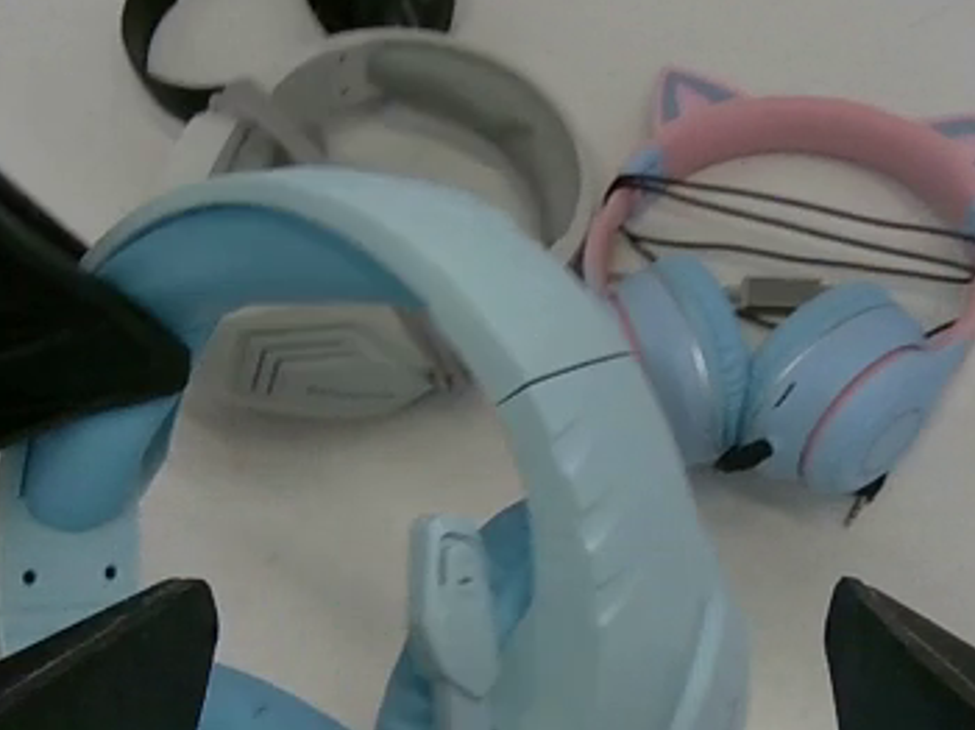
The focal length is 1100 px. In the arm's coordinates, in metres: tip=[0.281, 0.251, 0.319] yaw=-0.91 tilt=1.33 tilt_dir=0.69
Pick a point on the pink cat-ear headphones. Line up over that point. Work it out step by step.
Pink cat-ear headphones: at (814, 224)
Going straight down, the gripper lands at: (554, 692)
Offset right in the image ≈ 0.091 m
Offset up in the image ≈ 0.283 m
Image right, in the arm's axes = (cos(yaw), sin(yaw)) = (cos(-0.91), sin(-0.91)) = (0.614, -0.790)
Image up, in the arm's axes = (-sin(yaw), cos(yaw)) = (0.790, 0.614)
Move = offset right * image right + offset up * image up = 0.091 * (0.614, -0.790) + 0.283 * (0.790, 0.614) = (0.279, 0.102) m
New position = tip + move = (0.281, 0.251) + (0.279, 0.102) = (0.560, 0.353) m
Length of the move = sqrt(0.279^2 + 0.102^2) = 0.297 m
Lined up before moving (within 0.02 m)? 0.297 >= 0.02, so no
